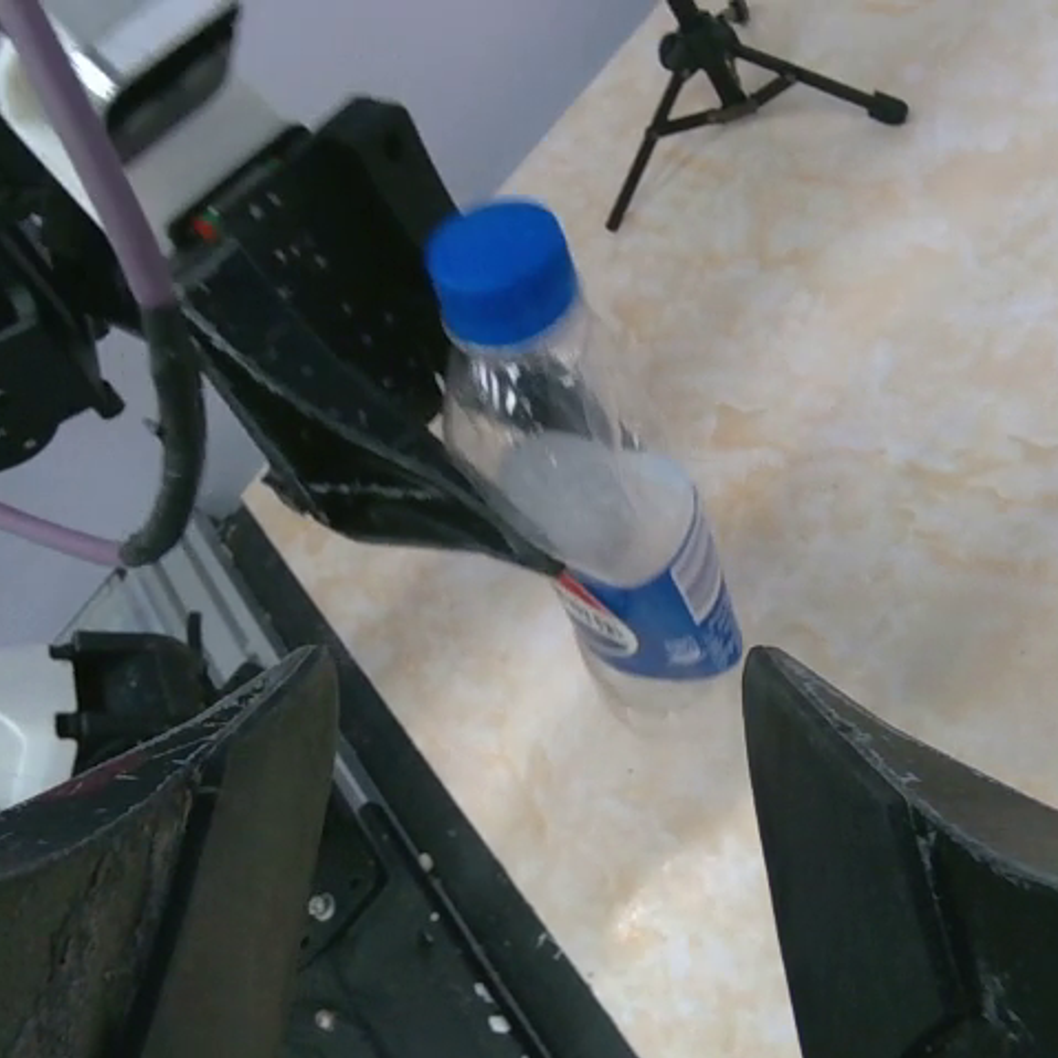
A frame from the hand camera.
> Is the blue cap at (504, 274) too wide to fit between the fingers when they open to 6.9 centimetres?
No
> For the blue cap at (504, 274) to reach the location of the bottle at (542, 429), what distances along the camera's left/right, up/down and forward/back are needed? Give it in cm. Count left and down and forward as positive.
-0.7, +2.8, +2.9
